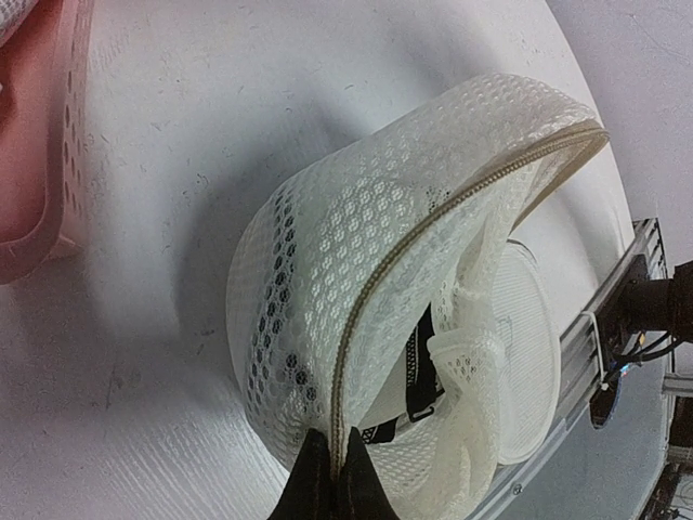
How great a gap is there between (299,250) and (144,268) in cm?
10.9

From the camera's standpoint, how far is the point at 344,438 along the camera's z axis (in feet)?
0.239

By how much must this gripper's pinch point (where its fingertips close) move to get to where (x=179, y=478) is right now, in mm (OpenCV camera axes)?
(-79, 61, 59)

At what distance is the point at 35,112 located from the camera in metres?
0.136

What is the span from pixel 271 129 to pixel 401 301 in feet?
0.488

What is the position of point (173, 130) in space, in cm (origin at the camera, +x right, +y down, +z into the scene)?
(-8.5, -6.4, 17.2)

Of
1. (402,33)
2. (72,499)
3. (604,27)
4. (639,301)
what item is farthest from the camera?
(604,27)

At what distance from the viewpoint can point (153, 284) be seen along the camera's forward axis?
0.161 meters

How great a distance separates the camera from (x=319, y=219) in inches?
3.58

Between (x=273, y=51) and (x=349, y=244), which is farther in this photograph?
(x=273, y=51)

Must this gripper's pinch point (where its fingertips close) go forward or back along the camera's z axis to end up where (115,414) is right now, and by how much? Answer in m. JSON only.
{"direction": "forward", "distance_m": 0.051}

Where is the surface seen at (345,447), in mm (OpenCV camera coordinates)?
(2, 42, 74)

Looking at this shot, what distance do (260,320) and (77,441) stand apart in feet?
0.452

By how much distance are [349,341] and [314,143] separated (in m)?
0.157

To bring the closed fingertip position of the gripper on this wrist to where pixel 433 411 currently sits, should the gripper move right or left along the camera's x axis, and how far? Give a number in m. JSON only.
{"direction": "right", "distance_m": 0.048}

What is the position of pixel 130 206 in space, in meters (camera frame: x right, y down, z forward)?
(-0.100, -0.023, 0.159)

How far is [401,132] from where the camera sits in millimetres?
102

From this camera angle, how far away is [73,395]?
13.6cm

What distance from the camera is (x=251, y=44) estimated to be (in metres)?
0.195

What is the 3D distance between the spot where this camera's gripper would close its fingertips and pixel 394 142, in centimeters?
8.6

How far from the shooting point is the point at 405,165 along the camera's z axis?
3.61 inches

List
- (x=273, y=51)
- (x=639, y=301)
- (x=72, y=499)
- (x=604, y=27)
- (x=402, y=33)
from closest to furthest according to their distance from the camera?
(x=72, y=499), (x=273, y=51), (x=402, y=33), (x=639, y=301), (x=604, y=27)

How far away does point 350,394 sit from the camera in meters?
0.075

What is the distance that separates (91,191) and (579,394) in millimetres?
422

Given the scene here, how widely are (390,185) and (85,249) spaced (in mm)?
144

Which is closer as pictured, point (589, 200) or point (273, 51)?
point (273, 51)

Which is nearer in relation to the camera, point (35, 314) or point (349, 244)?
point (349, 244)
